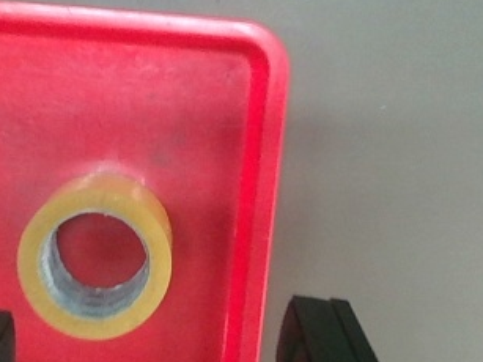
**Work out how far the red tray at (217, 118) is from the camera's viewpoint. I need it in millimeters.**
466 millimeters

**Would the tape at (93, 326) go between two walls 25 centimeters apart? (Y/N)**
Y

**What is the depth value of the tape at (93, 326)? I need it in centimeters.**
44.4 centimeters

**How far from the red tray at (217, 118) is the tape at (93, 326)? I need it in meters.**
0.179 meters

